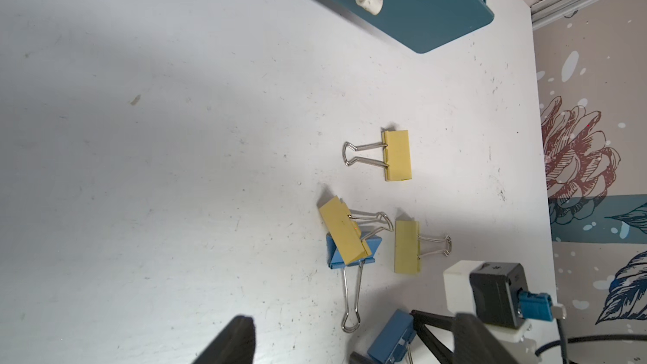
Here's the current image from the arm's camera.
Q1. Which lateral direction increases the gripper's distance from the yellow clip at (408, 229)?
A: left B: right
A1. A

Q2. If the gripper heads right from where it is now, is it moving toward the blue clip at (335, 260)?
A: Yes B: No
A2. B

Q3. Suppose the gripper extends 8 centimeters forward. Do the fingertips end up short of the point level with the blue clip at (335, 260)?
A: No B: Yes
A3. B

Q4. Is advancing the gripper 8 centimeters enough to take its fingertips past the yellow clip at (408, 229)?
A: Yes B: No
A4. B

